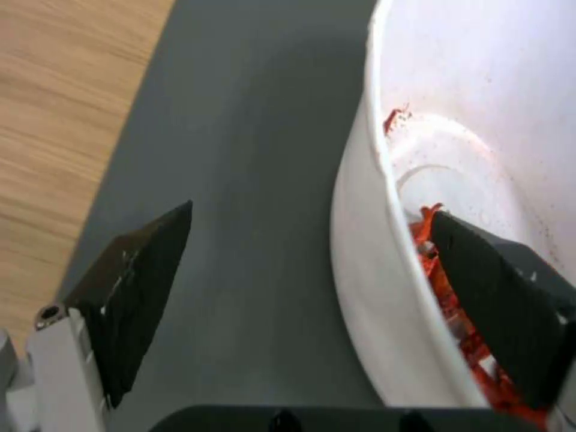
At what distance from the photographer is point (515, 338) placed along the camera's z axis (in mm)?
82

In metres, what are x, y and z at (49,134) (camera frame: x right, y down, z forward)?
(-0.152, -0.040, 0.186)

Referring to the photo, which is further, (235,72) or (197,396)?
(235,72)

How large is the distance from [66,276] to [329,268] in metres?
0.16

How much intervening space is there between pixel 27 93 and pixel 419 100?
0.27 m

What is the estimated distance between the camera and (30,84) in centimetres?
19.2

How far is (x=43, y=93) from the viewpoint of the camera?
192 millimetres

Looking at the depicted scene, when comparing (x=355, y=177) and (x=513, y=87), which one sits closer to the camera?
(x=355, y=177)

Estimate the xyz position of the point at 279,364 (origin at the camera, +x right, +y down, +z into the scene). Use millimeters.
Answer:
(-4, 67, 178)

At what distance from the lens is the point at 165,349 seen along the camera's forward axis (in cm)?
16.5

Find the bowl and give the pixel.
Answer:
(360, 240)

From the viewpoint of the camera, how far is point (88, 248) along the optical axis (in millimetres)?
172

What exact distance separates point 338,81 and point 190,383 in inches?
8.31

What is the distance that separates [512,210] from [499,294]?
0.610 feet

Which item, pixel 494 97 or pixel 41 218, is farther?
pixel 494 97

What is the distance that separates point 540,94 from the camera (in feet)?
0.70

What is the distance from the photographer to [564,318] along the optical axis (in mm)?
69

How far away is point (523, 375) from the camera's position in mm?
80
